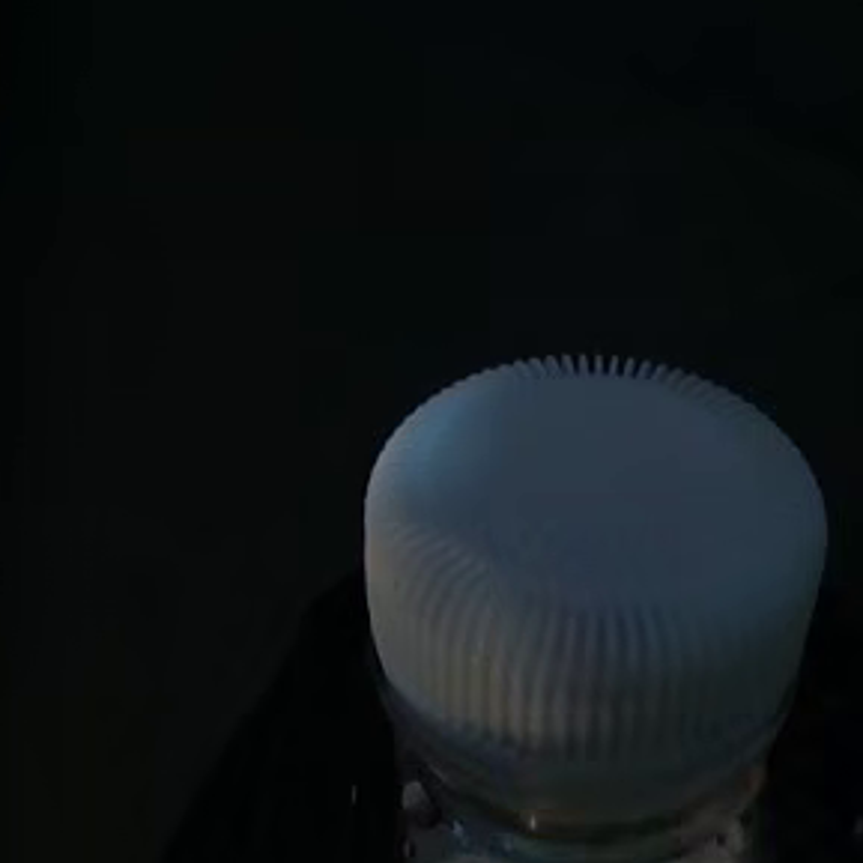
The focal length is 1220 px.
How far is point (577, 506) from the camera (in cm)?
7.2
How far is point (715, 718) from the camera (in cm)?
7.0
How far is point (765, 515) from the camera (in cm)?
7.2
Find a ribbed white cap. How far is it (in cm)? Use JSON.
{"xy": [592, 533], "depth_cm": 7.1}
